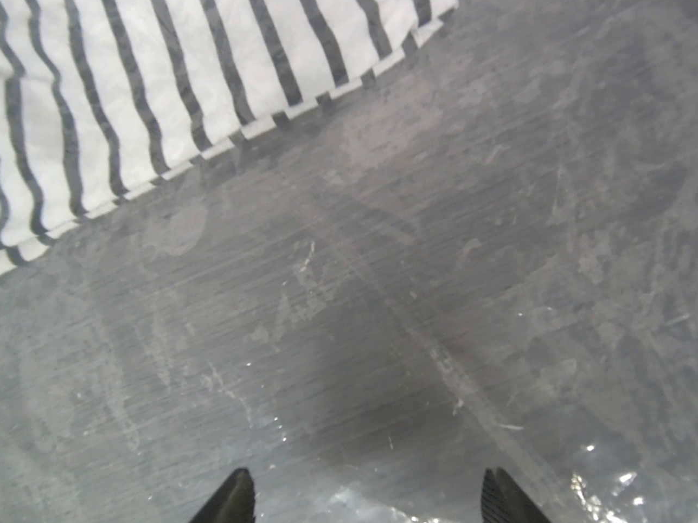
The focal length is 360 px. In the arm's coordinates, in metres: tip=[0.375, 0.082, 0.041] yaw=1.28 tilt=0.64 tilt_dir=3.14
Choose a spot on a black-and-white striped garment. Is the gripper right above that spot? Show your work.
Black-and-white striped garment: at (71, 70)
Where the gripper would land: (397, 453)
Offset right in the image ≈ -0.137 m
Offset up in the image ≈ 0.138 m
Image right, in the arm's axes = (cos(yaw), sin(yaw)) = (cos(1.28), sin(1.28)) = (0.287, 0.958)
Image up, in the arm's axes = (-sin(yaw), cos(yaw)) = (-0.958, 0.287)
Move = offset right × image right + offset up × image up = -0.137 × (0.287, 0.958) + 0.138 × (-0.958, 0.287) = (-0.172, -0.092) m
New position = tip + move = (0.375, 0.082) + (-0.172, -0.092) = (0.203, -0.010) m
Length of the move = √((-0.172)² + (-0.092)²) = 0.195 m
Lined up (within 0.02 m)? 0.195 ≥ 0.02, so no
